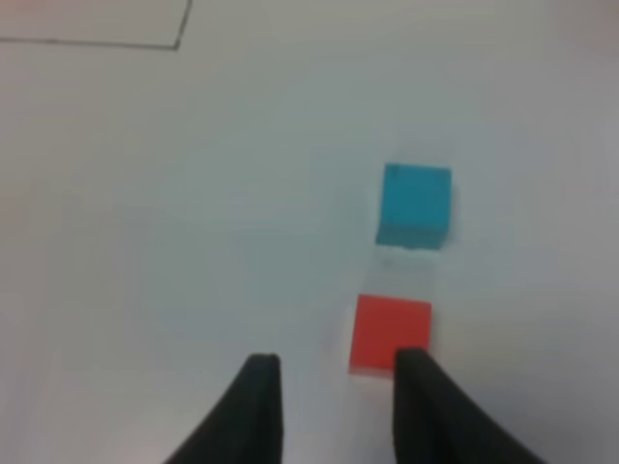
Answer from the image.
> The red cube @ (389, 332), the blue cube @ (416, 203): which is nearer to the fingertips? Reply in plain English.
The jaws are nearer to one of the red cube @ (389, 332) and the blue cube @ (416, 203), namely the red cube.
